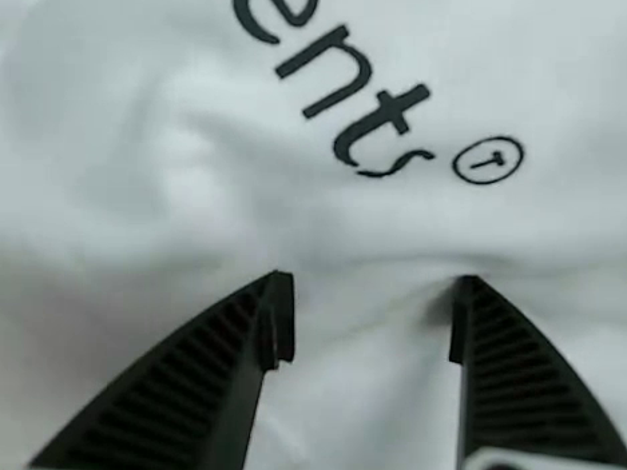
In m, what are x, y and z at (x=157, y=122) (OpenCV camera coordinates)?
(-0.035, -0.025, 0.135)

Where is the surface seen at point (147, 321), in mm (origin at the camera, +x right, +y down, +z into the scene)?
(-37, 19, 136)

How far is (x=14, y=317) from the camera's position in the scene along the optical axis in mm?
130

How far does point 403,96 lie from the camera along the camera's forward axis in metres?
0.121

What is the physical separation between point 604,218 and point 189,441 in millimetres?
98

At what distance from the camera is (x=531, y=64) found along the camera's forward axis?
12.7 centimetres

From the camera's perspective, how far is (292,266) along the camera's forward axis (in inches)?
6.03

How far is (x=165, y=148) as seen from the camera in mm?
136

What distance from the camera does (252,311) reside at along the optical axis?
0.143m

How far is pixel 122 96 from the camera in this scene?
13.3 centimetres

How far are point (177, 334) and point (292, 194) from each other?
0.134 feet

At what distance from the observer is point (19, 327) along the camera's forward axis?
0.131m

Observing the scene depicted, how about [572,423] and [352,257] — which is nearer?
[572,423]

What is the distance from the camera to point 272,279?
0.148 meters

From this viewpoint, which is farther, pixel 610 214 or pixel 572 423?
pixel 610 214

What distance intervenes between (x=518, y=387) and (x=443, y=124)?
0.183 ft

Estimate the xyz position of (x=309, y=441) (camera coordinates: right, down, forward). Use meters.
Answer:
(-0.001, 0.050, 0.149)

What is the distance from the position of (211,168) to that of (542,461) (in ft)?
0.294

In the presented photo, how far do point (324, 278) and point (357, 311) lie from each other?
0.013m

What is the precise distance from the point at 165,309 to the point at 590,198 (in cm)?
10.0
